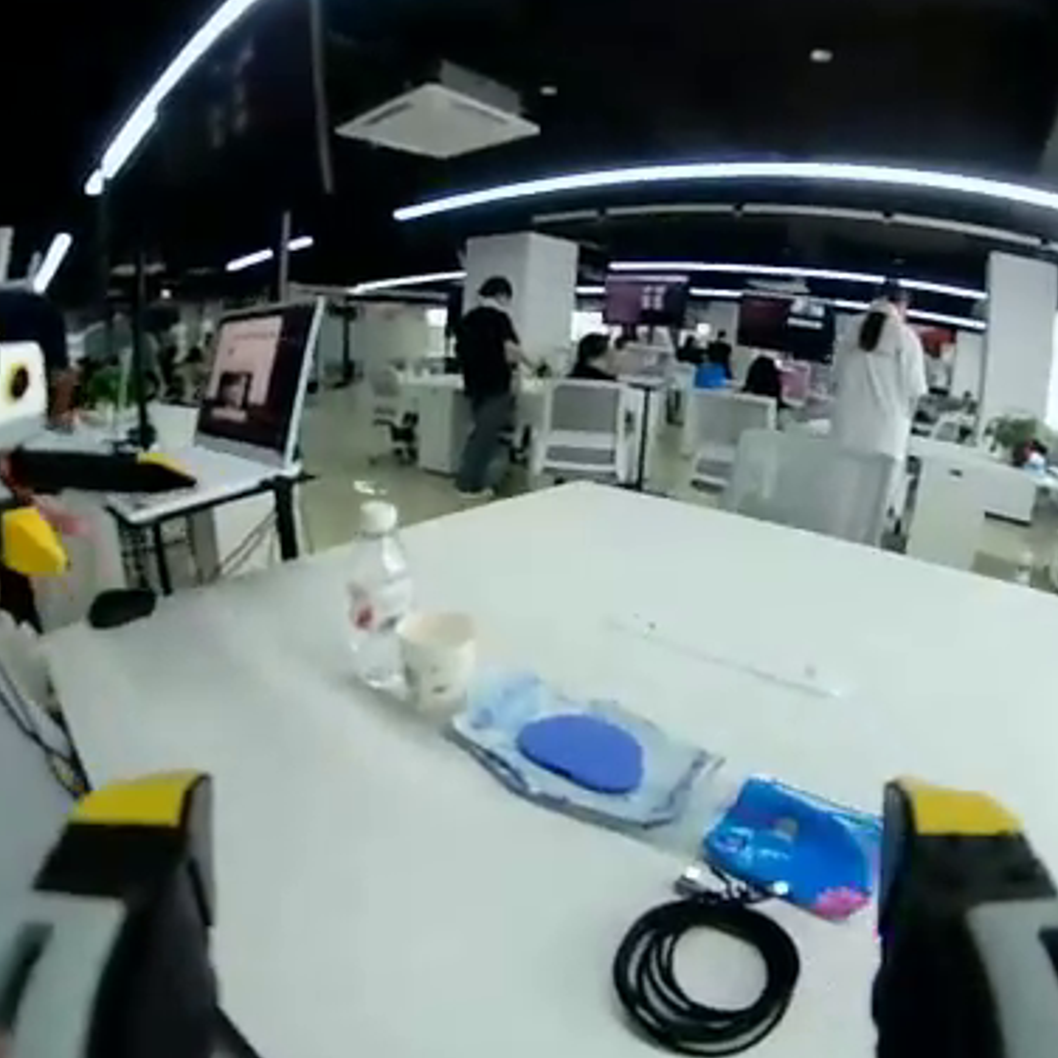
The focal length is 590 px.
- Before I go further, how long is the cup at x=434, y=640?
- It measures roughly 91 mm.
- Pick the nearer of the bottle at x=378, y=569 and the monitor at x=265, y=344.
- Closer: the bottle
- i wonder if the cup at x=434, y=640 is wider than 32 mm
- Yes.
